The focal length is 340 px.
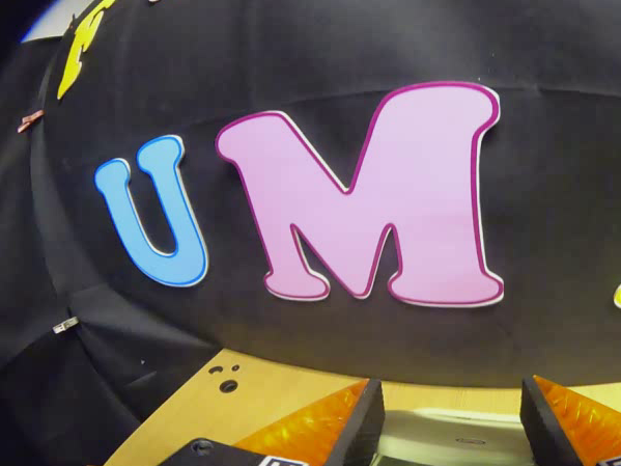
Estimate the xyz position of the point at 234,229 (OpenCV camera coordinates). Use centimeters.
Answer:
(-11.5, -0.6, 48.8)

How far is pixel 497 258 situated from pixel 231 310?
0.51m

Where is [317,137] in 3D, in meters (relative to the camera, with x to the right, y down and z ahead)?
(0.002, -0.117, 0.357)

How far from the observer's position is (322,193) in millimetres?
382

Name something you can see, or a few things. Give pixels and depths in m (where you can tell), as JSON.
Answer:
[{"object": "pale lid", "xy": [473, 431]}, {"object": "wooden tabletop", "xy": [254, 393], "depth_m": 0.707}]

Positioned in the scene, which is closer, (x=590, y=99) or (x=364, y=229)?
(x=590, y=99)

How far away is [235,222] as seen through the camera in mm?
479

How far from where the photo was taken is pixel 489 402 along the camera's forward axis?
46.2 cm

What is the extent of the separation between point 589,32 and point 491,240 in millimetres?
273

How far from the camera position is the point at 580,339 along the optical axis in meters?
0.33

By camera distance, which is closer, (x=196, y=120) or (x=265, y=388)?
(x=196, y=120)

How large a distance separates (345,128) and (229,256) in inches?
11.80

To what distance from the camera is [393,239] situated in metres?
0.37

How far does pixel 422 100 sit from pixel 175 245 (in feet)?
1.58

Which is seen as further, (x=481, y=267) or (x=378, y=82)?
(x=481, y=267)

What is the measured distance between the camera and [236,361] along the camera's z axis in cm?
85.4

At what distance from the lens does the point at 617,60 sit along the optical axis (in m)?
0.17

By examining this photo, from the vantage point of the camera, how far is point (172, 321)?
0.85 m
